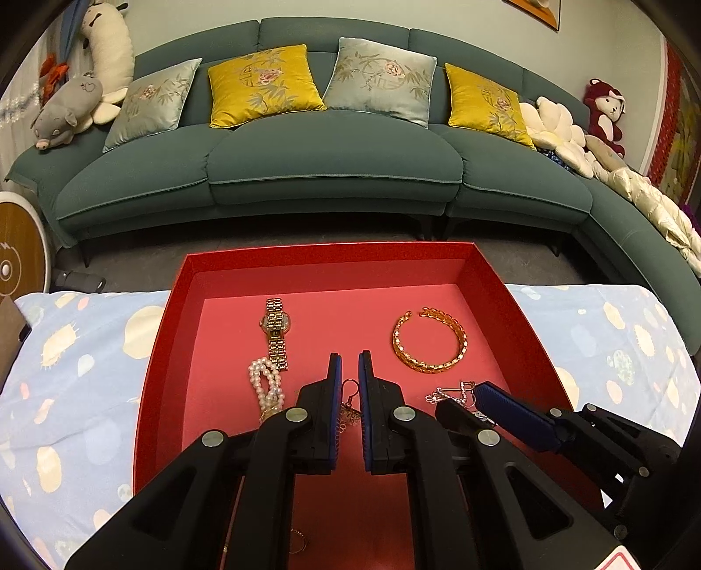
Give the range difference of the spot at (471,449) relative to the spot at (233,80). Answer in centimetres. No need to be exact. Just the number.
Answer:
-63
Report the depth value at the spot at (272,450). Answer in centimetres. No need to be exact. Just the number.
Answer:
6
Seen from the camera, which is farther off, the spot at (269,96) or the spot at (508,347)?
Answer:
spot at (269,96)
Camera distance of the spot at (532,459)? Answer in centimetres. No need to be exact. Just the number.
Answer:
13
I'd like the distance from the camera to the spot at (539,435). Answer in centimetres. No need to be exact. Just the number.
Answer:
9
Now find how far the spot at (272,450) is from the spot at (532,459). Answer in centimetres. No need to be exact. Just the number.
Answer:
18
